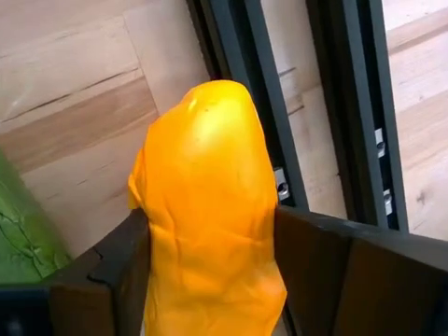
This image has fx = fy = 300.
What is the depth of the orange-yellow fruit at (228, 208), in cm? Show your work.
Actual span ≈ 4.1 cm
Endpoints: (148, 217), (275, 204)
Span in pixels = √((275 − 148)² + (217 − 204)²) = 128 px
Distance = focal length × actual span ÷ span in pixels = 300 × 4.1 ÷ 128 = 9.6 cm
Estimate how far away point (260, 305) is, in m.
0.102
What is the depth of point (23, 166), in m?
0.120
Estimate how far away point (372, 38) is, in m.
0.135
